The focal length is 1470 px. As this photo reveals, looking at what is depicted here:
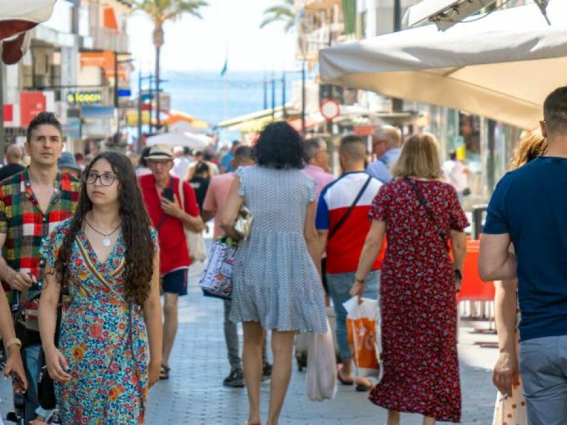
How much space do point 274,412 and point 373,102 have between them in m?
47.9

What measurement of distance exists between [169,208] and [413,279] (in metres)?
3.73

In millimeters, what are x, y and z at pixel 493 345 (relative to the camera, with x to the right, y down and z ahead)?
(1992, 1260, 14001)

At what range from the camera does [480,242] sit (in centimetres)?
588

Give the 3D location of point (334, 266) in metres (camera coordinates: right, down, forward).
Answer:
(0.39, 0.41, 11.23)

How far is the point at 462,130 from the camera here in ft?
161

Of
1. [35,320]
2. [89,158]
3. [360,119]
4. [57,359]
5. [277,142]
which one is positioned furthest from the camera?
[360,119]

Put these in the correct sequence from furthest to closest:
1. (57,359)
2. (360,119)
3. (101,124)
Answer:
(101,124) > (360,119) > (57,359)

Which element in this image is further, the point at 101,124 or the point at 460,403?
the point at 101,124

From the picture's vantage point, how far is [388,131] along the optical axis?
12.9 meters

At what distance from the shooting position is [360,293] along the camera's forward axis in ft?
30.5

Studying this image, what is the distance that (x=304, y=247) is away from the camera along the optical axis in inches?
367

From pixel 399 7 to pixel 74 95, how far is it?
110 ft

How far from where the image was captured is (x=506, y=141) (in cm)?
4195

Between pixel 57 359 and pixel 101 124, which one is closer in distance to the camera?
pixel 57 359

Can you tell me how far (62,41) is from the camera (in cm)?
5775

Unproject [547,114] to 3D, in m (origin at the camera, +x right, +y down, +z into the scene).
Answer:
(1.02, -0.38, 5.73)

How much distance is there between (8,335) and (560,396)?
2409 mm

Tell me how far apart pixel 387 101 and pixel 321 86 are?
90.9 ft

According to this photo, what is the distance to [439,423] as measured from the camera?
10.0 m

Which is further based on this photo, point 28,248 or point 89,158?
point 89,158

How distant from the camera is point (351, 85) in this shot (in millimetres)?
10618

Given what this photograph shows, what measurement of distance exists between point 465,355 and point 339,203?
2978 mm
